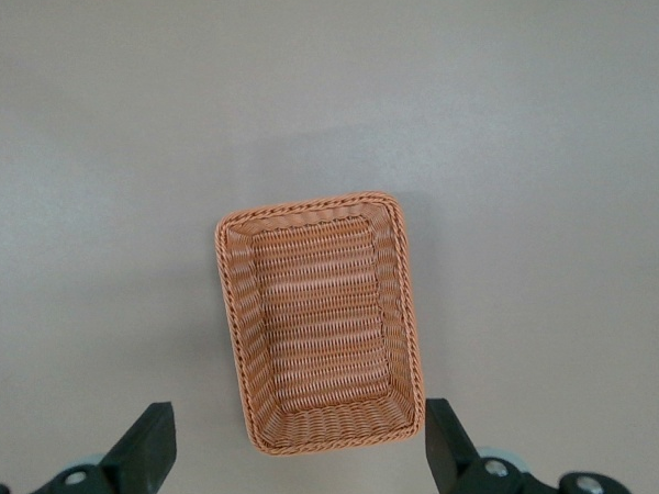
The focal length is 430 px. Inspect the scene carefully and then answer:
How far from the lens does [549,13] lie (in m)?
0.570

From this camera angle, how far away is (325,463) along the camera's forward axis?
0.640m

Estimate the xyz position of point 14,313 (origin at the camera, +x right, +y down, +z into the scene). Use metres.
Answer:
(-0.466, 0.099, 0.621)

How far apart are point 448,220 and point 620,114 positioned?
27.3 cm

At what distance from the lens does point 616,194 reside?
1.946 feet

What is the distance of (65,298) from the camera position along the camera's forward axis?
2.029 feet

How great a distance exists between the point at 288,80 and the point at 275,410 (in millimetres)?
472

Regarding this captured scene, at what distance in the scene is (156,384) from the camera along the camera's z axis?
0.630m

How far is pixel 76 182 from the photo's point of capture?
1.972ft

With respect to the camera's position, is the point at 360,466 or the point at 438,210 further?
the point at 360,466

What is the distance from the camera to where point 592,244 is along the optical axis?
601 millimetres

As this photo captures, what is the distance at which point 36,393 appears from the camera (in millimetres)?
633

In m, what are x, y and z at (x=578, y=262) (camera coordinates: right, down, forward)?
(0.356, 0.023, 0.604)

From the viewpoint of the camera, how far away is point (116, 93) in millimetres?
588

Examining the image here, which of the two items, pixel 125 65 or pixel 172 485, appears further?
pixel 172 485

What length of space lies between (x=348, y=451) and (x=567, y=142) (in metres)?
0.549

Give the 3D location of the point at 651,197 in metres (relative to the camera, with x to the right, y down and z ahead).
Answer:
(0.453, -0.070, 0.593)

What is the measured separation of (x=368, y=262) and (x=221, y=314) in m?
0.227

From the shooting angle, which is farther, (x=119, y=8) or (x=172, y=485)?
(x=172, y=485)

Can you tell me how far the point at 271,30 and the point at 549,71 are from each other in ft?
1.253

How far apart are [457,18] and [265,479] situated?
0.722m
